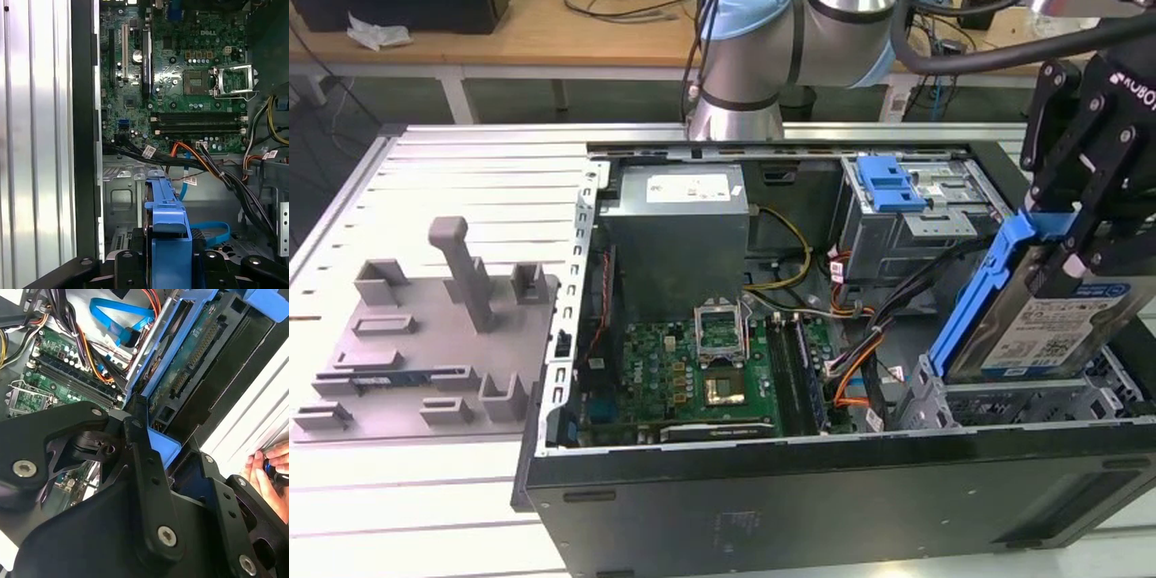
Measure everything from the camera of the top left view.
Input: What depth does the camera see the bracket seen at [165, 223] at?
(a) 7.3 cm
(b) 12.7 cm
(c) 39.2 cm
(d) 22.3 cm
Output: b
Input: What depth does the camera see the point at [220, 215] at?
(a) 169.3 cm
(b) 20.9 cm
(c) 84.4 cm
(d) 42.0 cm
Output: d
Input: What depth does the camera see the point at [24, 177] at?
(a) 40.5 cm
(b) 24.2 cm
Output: a
